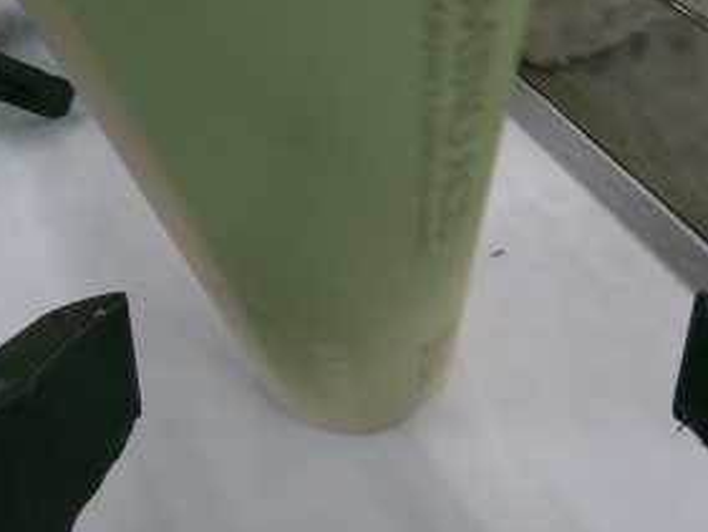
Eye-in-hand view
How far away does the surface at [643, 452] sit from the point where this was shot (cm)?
18.6cm.
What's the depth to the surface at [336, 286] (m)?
0.105m.
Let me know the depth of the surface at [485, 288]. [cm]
22.3cm.
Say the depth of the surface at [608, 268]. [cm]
22.4cm.
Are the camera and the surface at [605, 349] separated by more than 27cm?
No.
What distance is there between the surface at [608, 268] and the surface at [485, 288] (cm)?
5.2cm.
